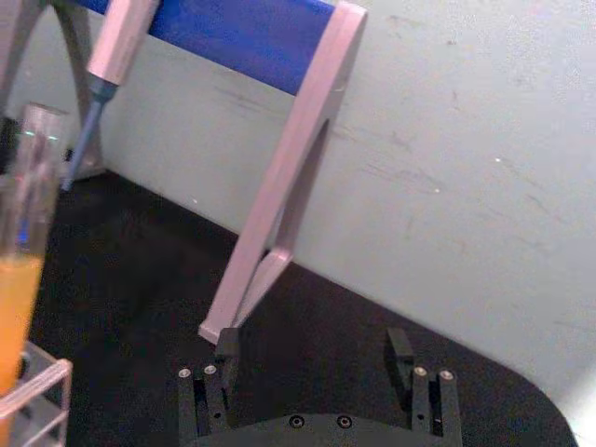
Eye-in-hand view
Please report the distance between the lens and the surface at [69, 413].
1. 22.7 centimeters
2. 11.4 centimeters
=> 1.
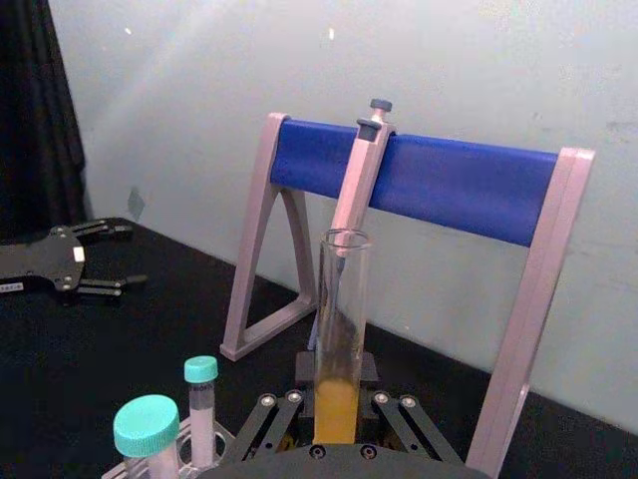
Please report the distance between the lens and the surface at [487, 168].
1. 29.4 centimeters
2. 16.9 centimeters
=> 1.
